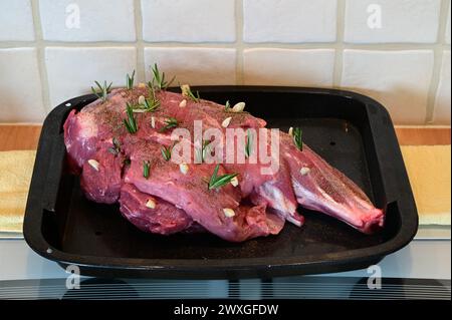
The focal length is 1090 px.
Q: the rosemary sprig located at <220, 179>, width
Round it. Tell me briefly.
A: It measures about 1 inch.
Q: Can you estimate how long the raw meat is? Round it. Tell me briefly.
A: close to 13 inches
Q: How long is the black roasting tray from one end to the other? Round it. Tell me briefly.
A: Looks like 16 inches.
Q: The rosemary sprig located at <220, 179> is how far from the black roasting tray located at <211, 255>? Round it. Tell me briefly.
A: Close to 3 inches.
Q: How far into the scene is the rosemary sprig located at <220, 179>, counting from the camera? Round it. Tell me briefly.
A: The rosemary sprig located at <220, 179> sits about 43 inches away.
